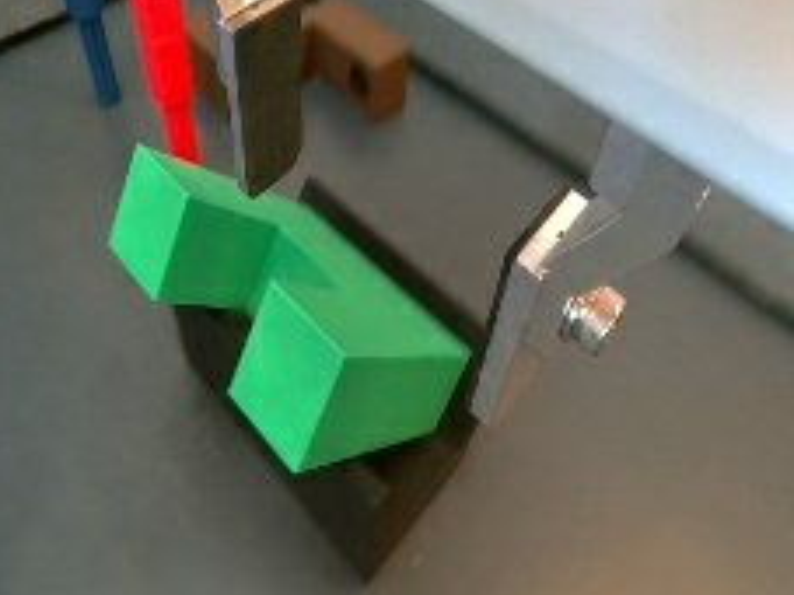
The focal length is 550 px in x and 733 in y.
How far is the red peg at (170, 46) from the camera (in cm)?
26.2
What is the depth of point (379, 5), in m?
0.405
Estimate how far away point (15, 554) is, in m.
0.216
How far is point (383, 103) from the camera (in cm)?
35.2
